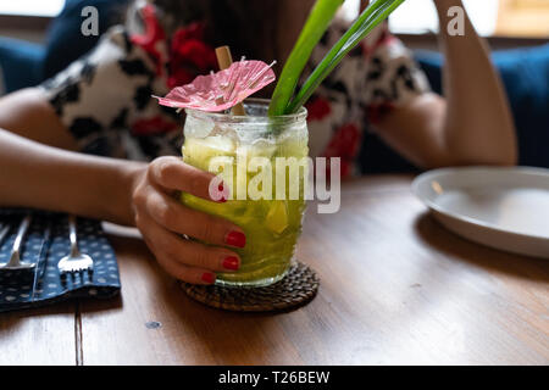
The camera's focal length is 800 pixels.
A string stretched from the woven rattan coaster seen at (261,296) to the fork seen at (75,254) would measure 0.156 m.
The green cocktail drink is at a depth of 0.557 m.
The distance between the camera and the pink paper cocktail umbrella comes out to 0.552 m.
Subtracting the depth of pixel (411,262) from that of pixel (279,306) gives -0.094 m.
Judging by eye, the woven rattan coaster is 0.589 m from the camera.
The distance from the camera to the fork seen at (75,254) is 0.628 m.
